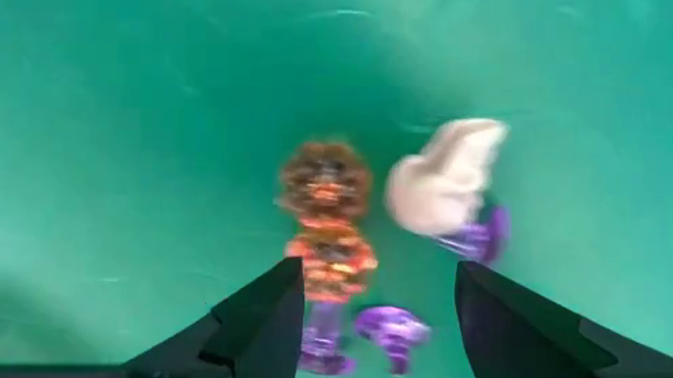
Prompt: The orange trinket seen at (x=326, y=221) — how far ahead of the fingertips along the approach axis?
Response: I'd say 0.9 centimetres.

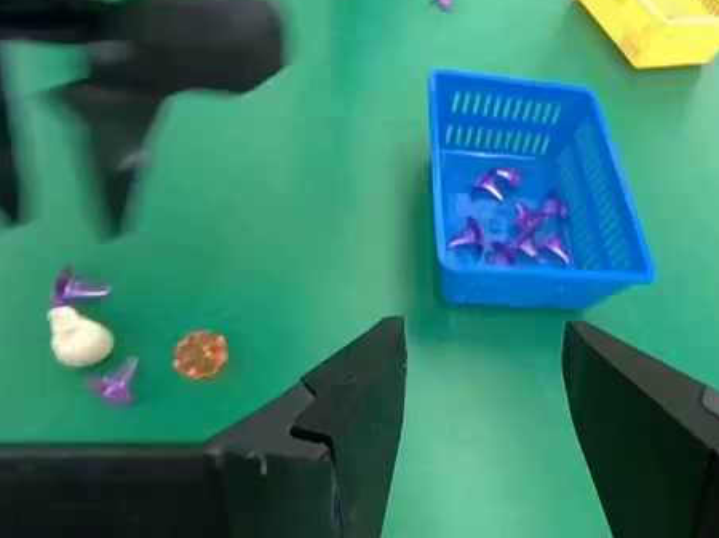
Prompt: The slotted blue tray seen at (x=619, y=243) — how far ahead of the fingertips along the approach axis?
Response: I'd say 17.8 centimetres.

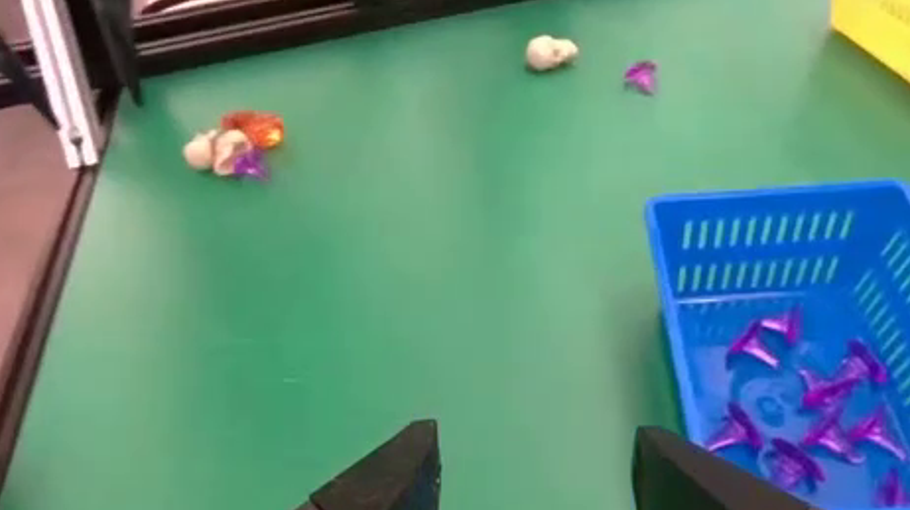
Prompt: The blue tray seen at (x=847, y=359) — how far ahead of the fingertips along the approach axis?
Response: I'd say 16.4 centimetres.

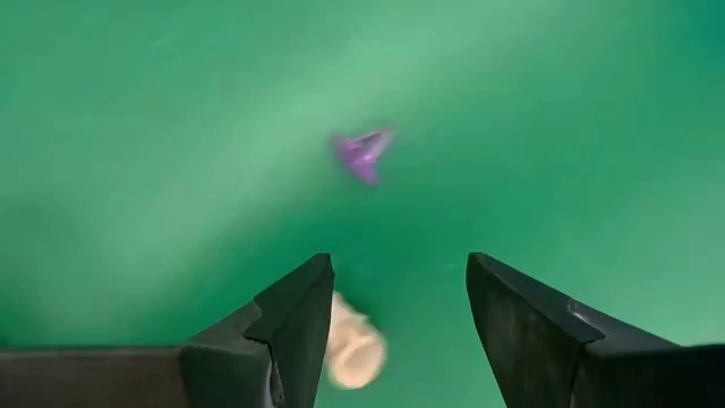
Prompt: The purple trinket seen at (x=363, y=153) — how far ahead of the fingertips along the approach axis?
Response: I'd say 0.6 centimetres.

